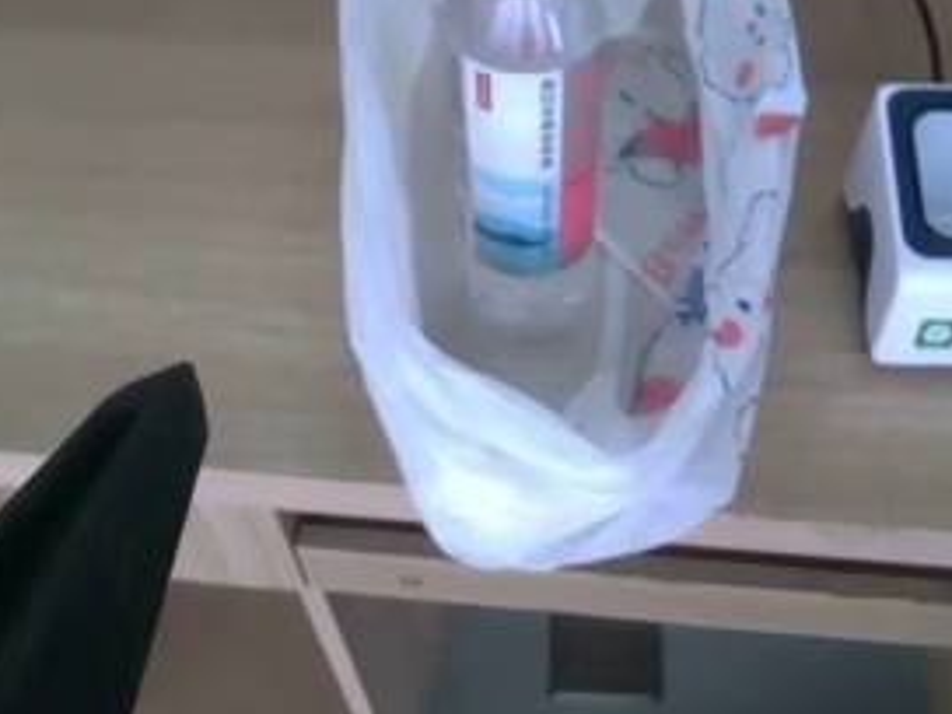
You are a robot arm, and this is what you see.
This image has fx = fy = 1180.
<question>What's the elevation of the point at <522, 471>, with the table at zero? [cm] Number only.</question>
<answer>6.4</answer>
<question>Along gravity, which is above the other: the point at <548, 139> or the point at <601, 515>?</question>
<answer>point at <548, 139></answer>
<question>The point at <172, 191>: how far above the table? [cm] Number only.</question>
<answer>0.0</answer>
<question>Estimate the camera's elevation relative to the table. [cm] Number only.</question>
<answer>40.5</answer>
